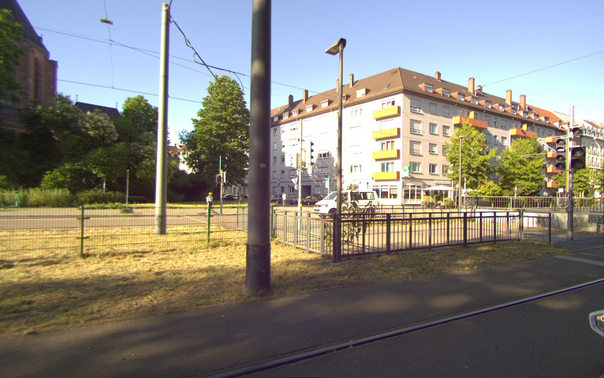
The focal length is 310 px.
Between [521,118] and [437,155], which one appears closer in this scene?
[437,155]

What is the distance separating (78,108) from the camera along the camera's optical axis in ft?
91.7

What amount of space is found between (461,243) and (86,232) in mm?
8969

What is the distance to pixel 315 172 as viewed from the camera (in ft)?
180

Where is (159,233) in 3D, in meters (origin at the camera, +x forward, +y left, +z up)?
(7.69, 3.59, -1.00)

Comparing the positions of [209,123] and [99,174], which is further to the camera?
[209,123]

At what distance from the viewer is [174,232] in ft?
26.5

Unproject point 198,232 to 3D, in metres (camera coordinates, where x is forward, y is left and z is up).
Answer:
(7.73, 2.64, -1.00)

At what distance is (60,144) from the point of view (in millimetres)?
31288

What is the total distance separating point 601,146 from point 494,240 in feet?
324

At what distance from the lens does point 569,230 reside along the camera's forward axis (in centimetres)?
1152

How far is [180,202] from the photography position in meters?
27.1

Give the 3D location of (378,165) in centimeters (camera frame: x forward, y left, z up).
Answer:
(4524, -1090, 361)

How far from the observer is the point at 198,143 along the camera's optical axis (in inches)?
1538

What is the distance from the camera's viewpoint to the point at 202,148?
3877cm

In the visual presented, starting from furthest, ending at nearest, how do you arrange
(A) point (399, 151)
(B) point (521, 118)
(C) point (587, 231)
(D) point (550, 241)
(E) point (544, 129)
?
(E) point (544, 129) > (B) point (521, 118) > (A) point (399, 151) > (C) point (587, 231) > (D) point (550, 241)

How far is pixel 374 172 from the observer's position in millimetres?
44695

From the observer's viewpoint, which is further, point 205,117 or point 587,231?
point 205,117

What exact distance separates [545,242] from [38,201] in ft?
91.9

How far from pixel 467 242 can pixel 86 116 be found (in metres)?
30.2

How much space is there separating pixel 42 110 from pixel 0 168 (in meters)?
8.08

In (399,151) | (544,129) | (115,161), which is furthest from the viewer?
(544,129)

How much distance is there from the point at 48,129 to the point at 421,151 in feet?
147
